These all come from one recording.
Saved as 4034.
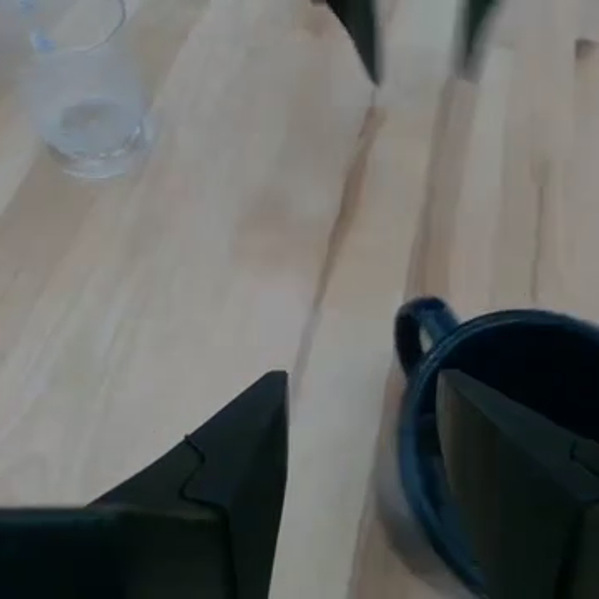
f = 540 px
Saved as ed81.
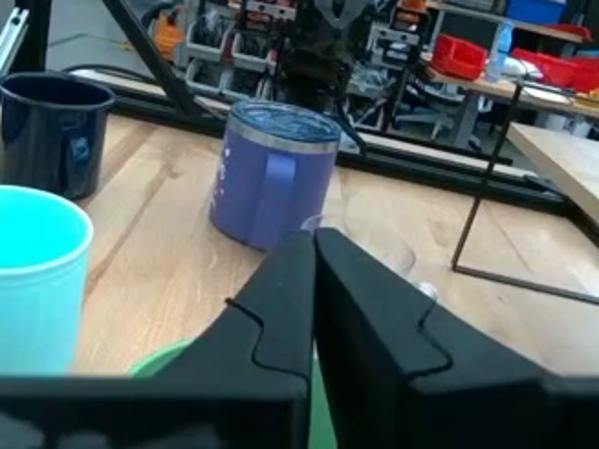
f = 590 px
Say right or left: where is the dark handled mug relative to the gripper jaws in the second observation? Left
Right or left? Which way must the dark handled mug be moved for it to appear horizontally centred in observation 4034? Left
